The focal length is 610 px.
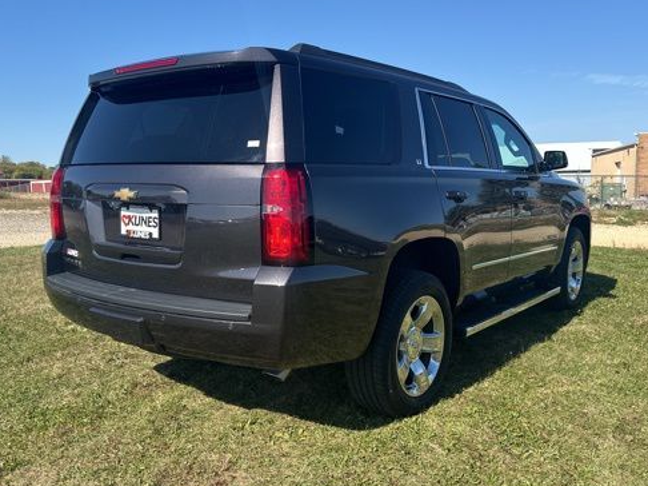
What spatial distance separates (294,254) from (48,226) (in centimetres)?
1753

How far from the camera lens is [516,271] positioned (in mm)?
4932

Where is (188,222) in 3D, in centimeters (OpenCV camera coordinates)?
(-66, -10, 300)

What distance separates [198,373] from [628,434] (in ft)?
9.08

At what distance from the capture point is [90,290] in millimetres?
3405

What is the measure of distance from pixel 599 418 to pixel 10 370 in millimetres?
3944

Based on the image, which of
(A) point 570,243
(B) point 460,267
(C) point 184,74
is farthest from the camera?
(A) point 570,243

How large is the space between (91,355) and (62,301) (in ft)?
4.01

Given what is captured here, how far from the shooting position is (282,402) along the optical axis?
378cm

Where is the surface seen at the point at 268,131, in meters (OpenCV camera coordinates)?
(-0.26, -0.52, 2.89)

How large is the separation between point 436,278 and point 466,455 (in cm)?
113

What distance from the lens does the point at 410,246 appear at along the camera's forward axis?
3626mm

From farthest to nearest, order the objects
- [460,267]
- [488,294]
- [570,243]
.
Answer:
[570,243] → [488,294] → [460,267]

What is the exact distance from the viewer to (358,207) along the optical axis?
3065mm

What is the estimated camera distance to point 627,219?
1931cm

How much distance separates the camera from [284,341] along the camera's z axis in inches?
109

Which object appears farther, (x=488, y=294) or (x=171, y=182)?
(x=488, y=294)

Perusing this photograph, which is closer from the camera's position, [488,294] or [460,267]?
[460,267]

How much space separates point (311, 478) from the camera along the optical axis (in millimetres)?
2875

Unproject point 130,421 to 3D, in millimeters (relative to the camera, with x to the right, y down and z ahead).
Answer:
(-1127, 1035, 3517)

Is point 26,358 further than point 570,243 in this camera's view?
No

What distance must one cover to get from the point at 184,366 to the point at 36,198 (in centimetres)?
3645

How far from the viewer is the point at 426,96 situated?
406 centimetres
